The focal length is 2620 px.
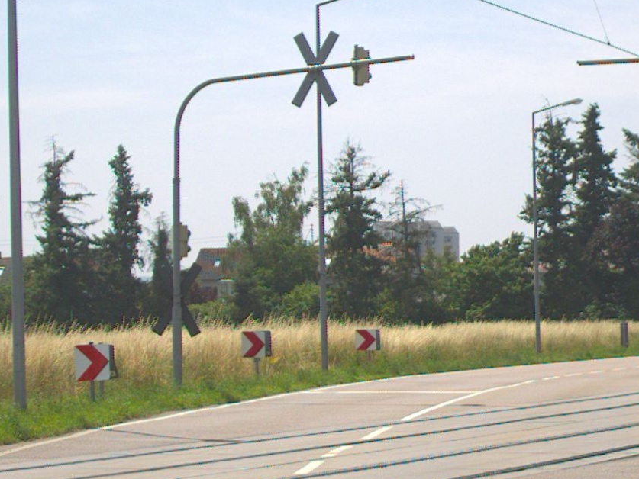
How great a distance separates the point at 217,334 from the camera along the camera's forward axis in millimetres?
50661

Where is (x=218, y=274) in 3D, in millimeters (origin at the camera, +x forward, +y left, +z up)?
(43802, 1685, -590)

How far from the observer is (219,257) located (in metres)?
43.7

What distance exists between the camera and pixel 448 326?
74.4 metres

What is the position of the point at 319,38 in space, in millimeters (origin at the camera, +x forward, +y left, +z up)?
(43180, 4, 3282)

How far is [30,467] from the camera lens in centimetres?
2379

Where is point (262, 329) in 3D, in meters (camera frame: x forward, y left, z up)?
(49.74, 1.09, -1.70)

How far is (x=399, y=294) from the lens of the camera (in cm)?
6290

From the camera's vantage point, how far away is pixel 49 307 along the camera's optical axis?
33343mm

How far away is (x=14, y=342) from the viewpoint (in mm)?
37908

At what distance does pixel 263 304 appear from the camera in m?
50.1

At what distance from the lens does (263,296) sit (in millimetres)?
50099
